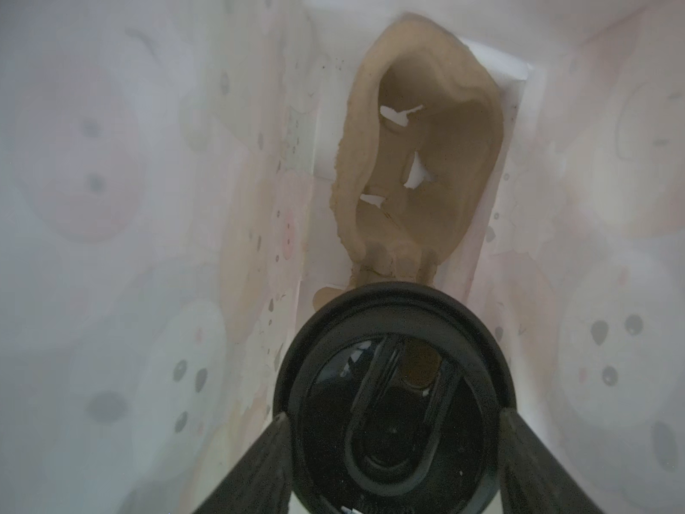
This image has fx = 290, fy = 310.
How far is the pulp cup carrier @ <423, 156> away from point <285, 410>, in centimeters?
Answer:
A string stretched from the pulp cup carrier @ <423, 156> to point <285, 410> would measure 15.9cm.
What distance separates the pulp cup carrier @ <423, 156> from the camera, in centimeters?
Answer:
The pulp cup carrier @ <423, 156> lies at roughly 18.6cm from the camera.
I'd like the distance from the camera to point <520, 446>. Give it in centimeters.
Answer:
From the lens, point <520, 446> is about 6.4cm away.
Can you tell how far point <472, 476> is from the camera, in centimeters?
Answer:
The camera sees point <472, 476> at a depth of 8.0cm.
what is distance between point <236, 467> and point <520, 446>
Give it in centimeters.
Answer:
Going straight from point <236, 467> to point <520, 446> covers 6.9cm.
Between point <236, 467> and point <285, 410>, which is at greater depth?
Answer:
Out of point <236, 467> and point <285, 410>, the one further from the camera is point <285, 410>.
